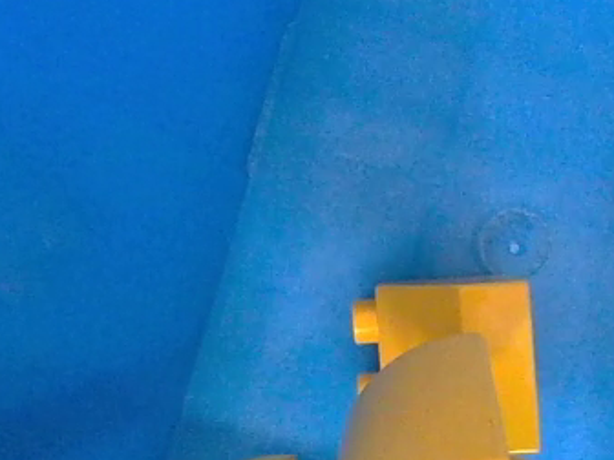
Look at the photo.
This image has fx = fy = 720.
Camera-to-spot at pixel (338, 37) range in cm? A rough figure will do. 16
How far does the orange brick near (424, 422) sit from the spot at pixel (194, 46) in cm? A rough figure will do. 7
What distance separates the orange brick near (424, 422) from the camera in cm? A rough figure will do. 7
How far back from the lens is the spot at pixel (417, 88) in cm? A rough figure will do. 16
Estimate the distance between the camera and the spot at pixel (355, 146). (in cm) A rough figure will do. 16
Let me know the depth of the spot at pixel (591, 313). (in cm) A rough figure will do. 15
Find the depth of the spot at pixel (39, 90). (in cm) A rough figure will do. 8
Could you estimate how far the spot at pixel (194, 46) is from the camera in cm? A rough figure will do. 11
